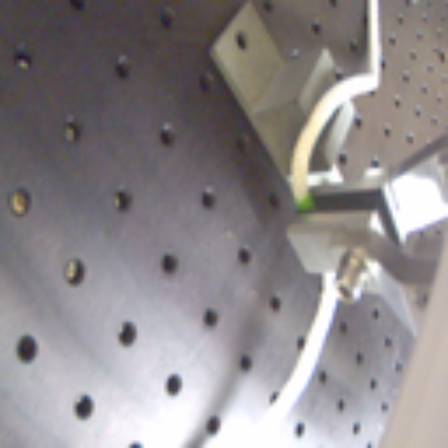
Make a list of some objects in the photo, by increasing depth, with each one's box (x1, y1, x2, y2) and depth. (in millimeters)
1. white tube: [290, 0, 382, 203], 133 mm
2. metal bracket: [210, 4, 354, 175], 146 mm

